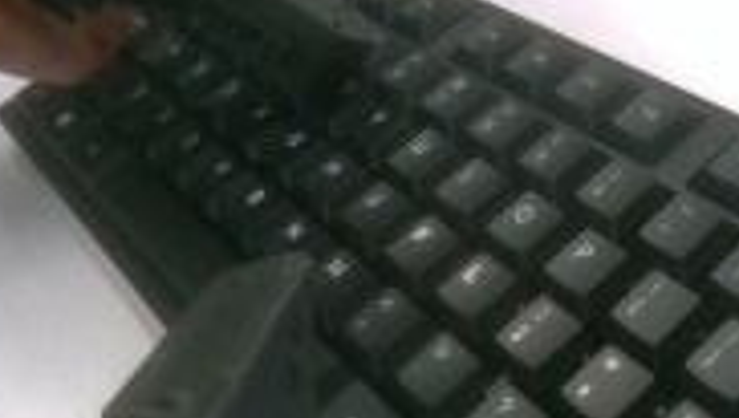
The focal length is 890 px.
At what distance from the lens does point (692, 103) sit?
0.20m

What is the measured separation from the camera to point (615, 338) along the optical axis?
0.551ft

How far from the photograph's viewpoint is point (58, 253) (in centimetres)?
27.3

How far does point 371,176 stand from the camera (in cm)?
22.3

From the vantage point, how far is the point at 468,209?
201 millimetres

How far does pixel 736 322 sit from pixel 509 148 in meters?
0.07

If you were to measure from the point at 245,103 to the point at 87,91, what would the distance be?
0.07m

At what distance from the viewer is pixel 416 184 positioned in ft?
0.70

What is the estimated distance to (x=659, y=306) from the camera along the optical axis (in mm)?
165

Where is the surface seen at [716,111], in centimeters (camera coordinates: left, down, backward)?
(-8.1, -2.3, -19.8)

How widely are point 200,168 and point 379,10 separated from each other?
7.3cm

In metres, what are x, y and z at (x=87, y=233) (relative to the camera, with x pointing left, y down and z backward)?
(0.083, 0.008, -0.276)

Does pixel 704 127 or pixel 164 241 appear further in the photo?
pixel 164 241

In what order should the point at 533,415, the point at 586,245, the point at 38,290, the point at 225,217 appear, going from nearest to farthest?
the point at 533,415 → the point at 586,245 → the point at 225,217 → the point at 38,290

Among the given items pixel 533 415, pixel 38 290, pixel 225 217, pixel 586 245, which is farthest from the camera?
pixel 38 290

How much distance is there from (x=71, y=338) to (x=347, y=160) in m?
0.09

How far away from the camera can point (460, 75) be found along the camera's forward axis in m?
0.23

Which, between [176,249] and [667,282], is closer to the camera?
[667,282]

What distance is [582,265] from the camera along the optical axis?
178 millimetres

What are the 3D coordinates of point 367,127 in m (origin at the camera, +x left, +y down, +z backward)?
(0.000, -0.021, -0.234)

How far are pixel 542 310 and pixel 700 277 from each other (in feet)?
0.11
